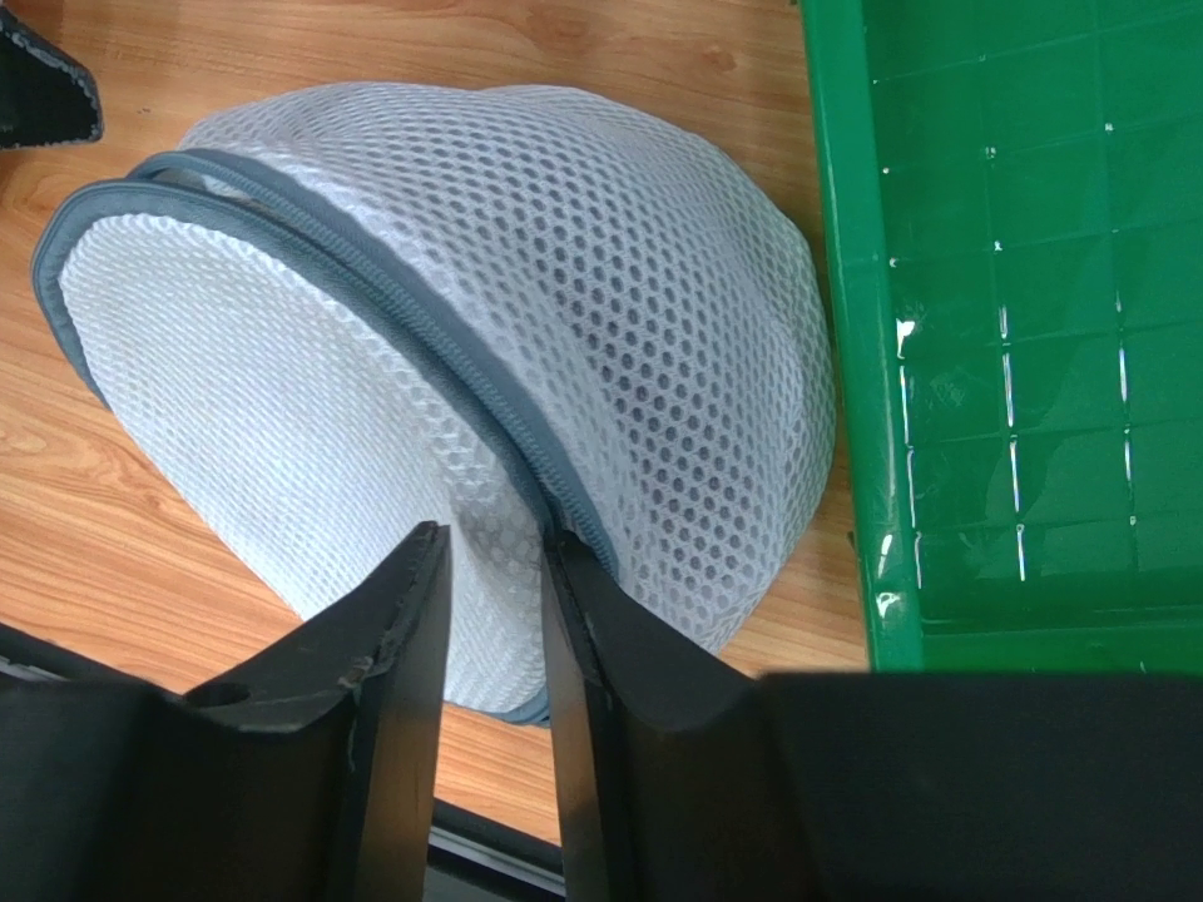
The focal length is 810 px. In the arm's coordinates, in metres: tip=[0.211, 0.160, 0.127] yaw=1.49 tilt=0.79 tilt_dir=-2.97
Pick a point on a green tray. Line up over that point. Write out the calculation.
Green tray: at (1063, 135)
Where the gripper would land: (489, 541)
Offset right in the picture ≈ 0.128 m
Offset up in the picture ≈ 0.089 m
Picture right, in the arm's axes = (cos(yaw), sin(yaw)) = (cos(1.49), sin(1.49)) = (0.081, 0.997)
Picture up, in the arm's axes = (-sin(yaw), cos(yaw)) = (-0.997, 0.081)
Move = offset right · picture right + offset up · picture up = 0.128 · (0.081, 0.997) + 0.089 · (-0.997, 0.081) = (-0.078, 0.135) m
Goal = tip + move = (0.211, 0.160) + (-0.078, 0.135) = (0.133, 0.295) m
Distance to move = √((-0.078)² + 0.135²) = 0.156 m
Lined up already (within 0.02 m)? 0.156 ≥ 0.02, so no
